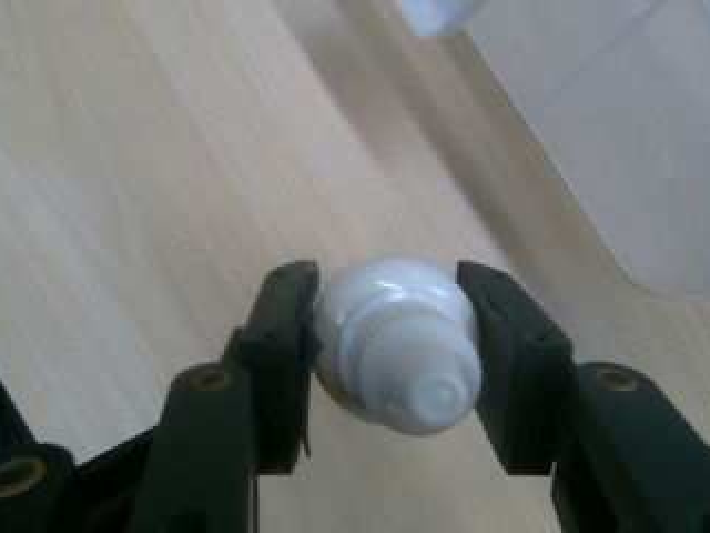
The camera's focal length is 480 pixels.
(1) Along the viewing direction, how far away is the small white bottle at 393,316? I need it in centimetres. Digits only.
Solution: 7.5
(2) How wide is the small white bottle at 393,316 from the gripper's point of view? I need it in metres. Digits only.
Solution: 0.027
